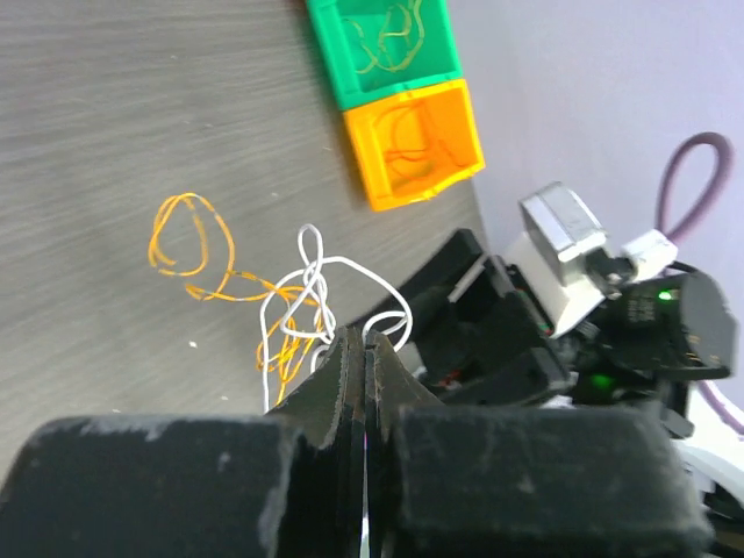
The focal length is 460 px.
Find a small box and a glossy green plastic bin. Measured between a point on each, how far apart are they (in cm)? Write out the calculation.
Small box: pixel (414, 138), depth ≈ 62.9 cm
Glossy green plastic bin: pixel (386, 47), depth ≈ 58.8 cm
Gap across the image ≈ 11.4 cm
Depth gap = 62.9 − 58.8 = 4.1 cm
Straight-line distance = √(gap across the image² + depth gap²) = √(11.4² + 4.1²) = 12.1 cm
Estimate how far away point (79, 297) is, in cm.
35.2
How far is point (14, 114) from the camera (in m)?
0.33
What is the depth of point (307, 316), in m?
0.51
